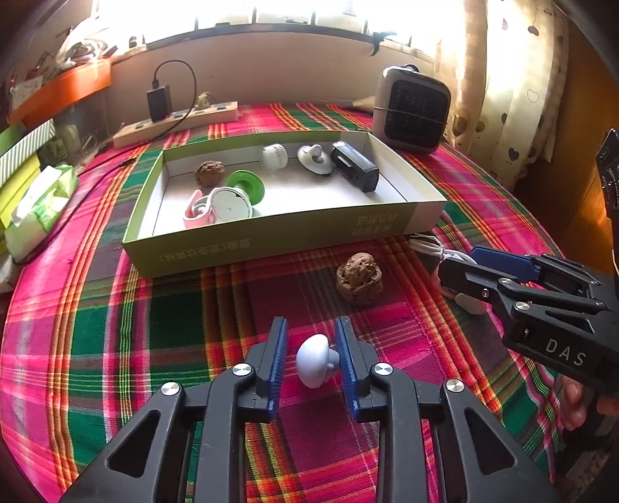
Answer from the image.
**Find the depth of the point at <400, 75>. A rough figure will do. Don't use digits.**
Nine inches.

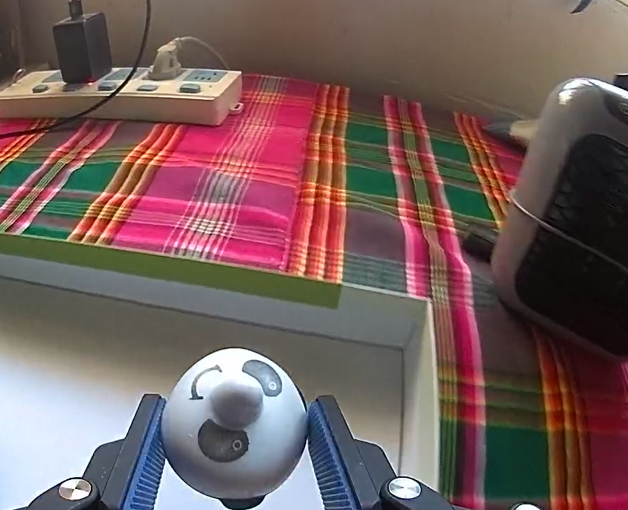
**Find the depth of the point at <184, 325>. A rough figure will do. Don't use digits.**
Seven inches.

